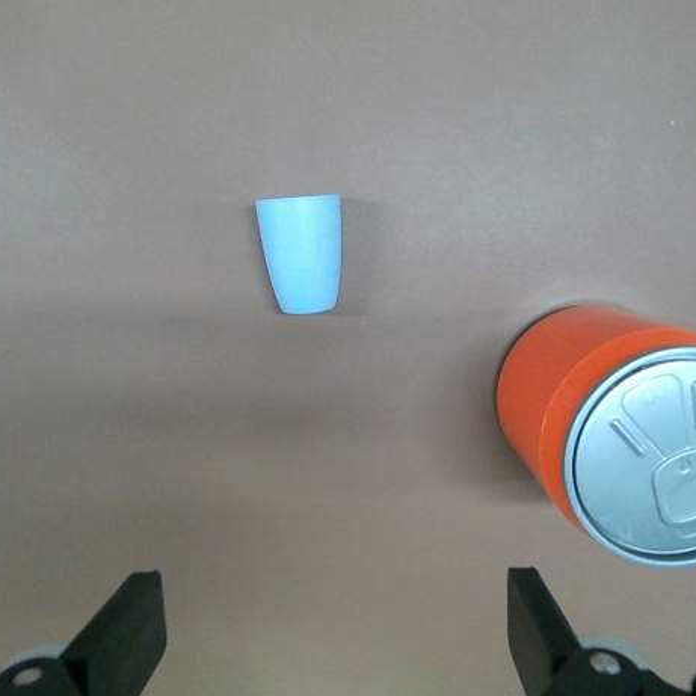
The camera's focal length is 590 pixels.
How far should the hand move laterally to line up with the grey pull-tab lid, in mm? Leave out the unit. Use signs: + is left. -229
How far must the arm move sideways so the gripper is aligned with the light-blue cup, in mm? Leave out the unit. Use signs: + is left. 51
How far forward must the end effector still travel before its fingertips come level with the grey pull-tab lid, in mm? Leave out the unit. 243
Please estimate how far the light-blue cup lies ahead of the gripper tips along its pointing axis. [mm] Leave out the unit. 362
